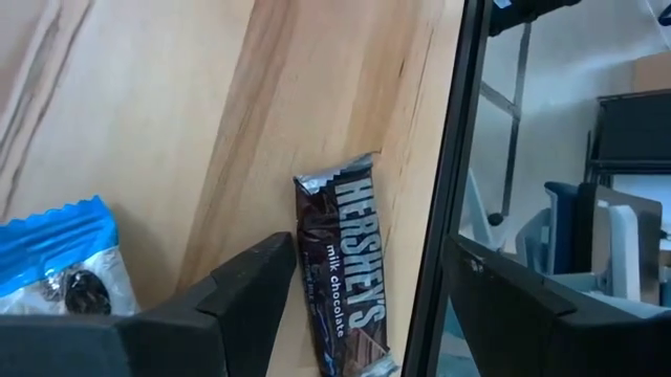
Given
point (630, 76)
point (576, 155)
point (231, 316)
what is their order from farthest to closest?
point (630, 76) > point (576, 155) > point (231, 316)

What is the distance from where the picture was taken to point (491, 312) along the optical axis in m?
0.08

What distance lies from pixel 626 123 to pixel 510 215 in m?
1.43

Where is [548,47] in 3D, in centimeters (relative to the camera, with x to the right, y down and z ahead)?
(114.0, -77.7, 181.3)

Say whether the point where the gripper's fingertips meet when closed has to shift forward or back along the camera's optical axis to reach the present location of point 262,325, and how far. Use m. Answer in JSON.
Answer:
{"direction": "back", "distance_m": 0.030}

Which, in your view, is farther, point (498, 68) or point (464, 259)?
point (498, 68)

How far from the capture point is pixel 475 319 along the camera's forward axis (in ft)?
0.28

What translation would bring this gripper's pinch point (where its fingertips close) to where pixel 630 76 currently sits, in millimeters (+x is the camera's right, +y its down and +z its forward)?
(2065, -830, 2268)

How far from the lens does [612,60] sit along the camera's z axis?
221.7 centimetres

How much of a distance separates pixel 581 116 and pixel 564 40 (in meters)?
0.47

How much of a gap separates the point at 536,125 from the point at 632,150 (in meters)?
1.07

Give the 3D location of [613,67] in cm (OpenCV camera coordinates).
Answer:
(183.9, -82.5, 223.4)

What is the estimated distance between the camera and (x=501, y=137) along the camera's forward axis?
1591 mm

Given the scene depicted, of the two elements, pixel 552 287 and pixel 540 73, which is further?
pixel 540 73

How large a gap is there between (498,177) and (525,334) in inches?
66.35

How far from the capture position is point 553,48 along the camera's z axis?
1833 millimetres

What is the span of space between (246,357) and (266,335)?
13mm

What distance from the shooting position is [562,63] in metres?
1.89

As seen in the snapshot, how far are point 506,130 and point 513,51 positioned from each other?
1.316ft

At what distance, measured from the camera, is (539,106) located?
1.78 metres

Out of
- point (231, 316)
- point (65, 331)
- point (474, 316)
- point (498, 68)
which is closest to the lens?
point (65, 331)

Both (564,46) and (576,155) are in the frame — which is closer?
(564,46)

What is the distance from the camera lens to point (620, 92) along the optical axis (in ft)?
7.57

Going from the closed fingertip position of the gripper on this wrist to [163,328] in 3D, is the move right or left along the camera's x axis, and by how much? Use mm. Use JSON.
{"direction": "left", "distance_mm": 32}

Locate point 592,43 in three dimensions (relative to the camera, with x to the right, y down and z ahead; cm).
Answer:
(156.7, -90.9, 206.0)

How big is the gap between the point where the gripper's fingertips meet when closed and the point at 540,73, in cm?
208.3

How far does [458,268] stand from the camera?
0.302 feet
